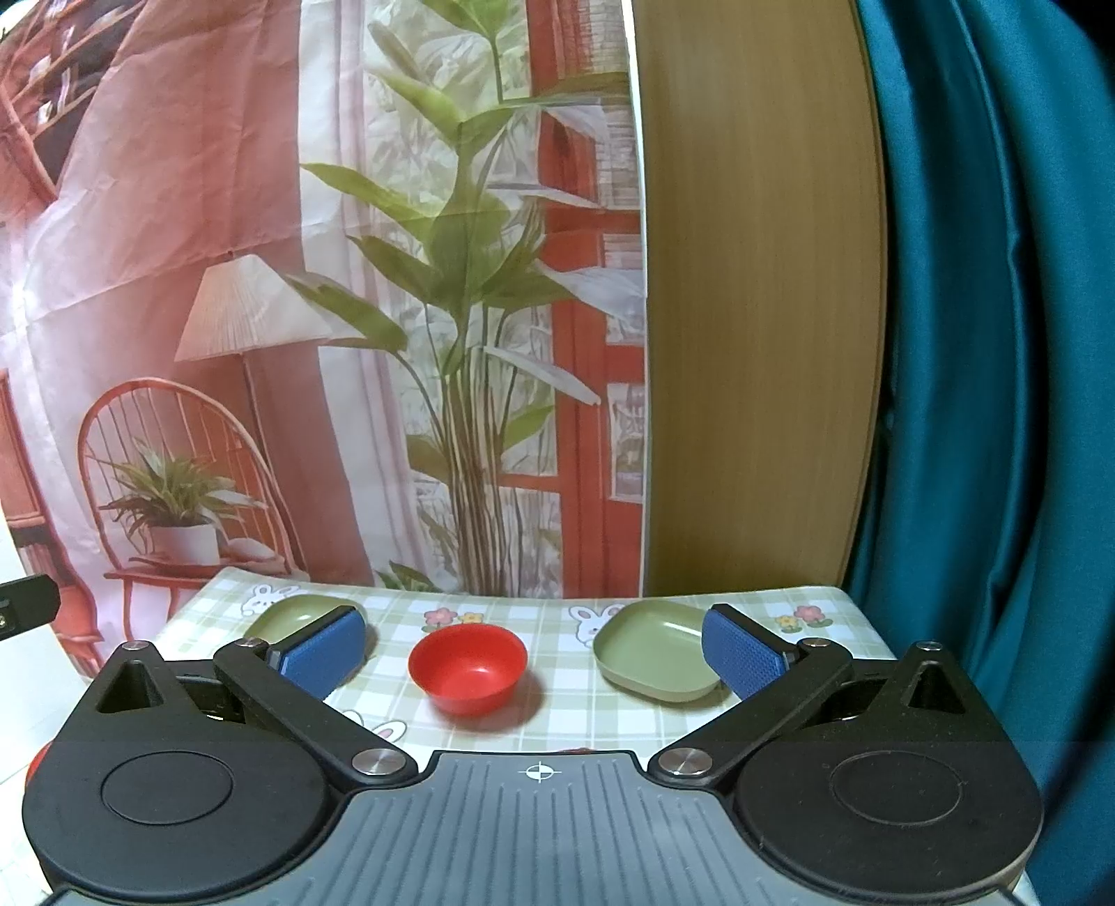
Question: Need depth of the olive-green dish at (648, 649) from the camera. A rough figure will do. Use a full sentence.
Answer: The camera depth at the olive-green dish at (648, 649) is 552 millimeters.

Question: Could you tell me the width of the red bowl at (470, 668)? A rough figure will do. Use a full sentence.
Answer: A gripper closing on the red bowl at (470, 668) needs an opening of about 115 millimeters.

